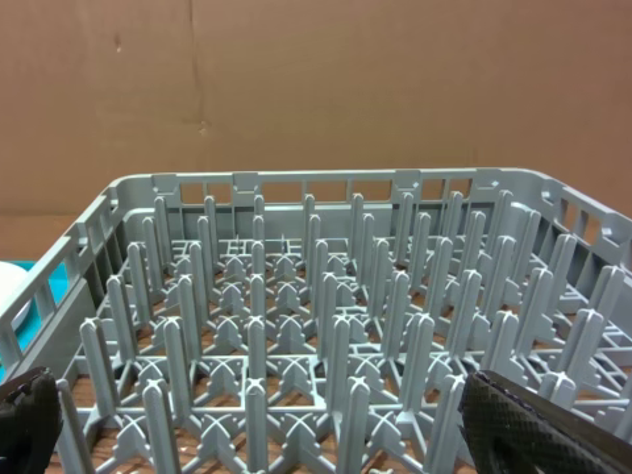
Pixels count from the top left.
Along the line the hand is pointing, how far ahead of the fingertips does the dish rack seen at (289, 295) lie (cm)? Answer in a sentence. The approach depth from the fingertips to the dish rack is about 27.8 cm.
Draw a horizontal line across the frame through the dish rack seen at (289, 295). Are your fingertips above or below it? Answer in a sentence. In the frame, the fingertips are below the dish rack seen at (289, 295).
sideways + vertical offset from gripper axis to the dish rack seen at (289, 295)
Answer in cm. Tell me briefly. You'd move 2.5 cm to the right and 15.2 cm down.
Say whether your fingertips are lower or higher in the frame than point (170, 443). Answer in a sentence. The fingertips are higher in the frame.
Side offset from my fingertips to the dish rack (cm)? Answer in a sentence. The left-right offset of the dish rack with respect to the end effector is 2.5 cm to the right.
